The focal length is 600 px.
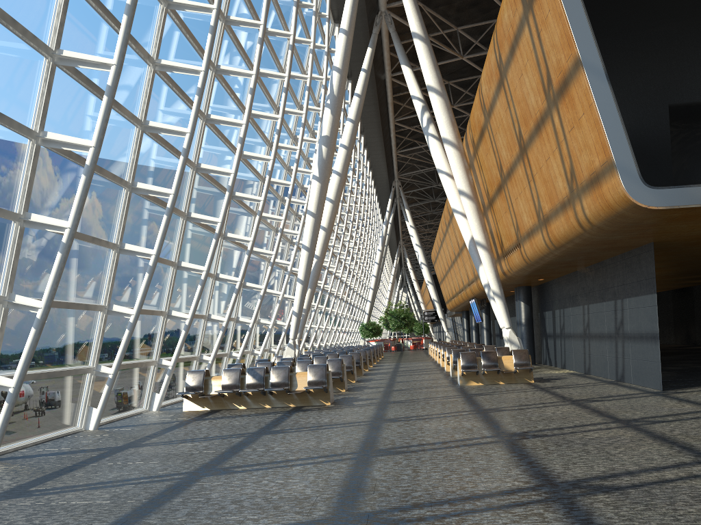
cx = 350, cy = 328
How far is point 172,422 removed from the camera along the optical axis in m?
11.2

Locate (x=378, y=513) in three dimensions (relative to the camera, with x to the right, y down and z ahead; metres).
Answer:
(0.23, 1.48, 4.80)

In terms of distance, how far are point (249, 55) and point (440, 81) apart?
6.25 metres

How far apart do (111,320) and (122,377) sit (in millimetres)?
1454

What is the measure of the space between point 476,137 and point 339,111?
177 inches

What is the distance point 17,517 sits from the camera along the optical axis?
5.25 meters

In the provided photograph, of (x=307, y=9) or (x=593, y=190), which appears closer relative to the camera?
(x=593, y=190)

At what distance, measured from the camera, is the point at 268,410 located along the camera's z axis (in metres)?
12.4

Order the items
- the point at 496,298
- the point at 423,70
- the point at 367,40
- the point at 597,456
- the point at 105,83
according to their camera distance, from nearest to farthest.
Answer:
the point at 597,456 → the point at 105,83 → the point at 423,70 → the point at 496,298 → the point at 367,40

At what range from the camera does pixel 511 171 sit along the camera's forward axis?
48.5 feet

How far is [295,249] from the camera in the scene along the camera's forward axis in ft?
70.2

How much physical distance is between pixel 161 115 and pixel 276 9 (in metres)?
7.53

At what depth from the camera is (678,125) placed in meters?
16.0

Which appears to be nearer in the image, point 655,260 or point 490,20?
point 655,260

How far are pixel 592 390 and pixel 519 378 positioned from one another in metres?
2.84

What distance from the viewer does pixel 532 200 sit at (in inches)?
540

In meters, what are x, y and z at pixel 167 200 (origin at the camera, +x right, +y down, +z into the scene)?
(-3.80, -2.65, 12.53)

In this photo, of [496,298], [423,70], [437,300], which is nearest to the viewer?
[423,70]

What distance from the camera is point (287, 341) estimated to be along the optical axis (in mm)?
28139

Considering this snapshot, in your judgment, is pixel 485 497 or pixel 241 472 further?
pixel 241 472

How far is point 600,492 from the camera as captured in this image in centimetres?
508

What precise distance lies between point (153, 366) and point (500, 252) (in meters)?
11.5

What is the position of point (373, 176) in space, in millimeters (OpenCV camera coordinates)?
(1810, -12006, 47633)
